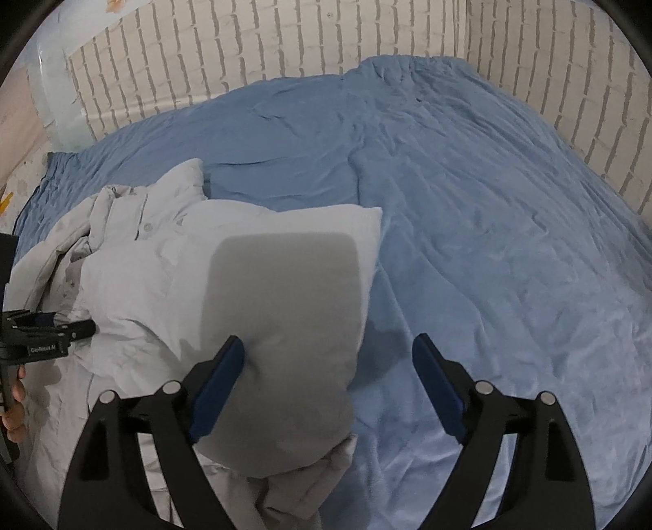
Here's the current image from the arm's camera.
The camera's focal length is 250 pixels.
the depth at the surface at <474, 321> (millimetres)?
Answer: 198 mm.
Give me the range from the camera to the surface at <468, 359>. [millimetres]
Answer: 179 mm.
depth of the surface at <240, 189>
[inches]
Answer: 13.2 in.
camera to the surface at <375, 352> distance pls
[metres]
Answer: 0.194 m.
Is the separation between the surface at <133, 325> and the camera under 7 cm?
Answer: No.
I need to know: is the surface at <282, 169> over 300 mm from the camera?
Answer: Yes.
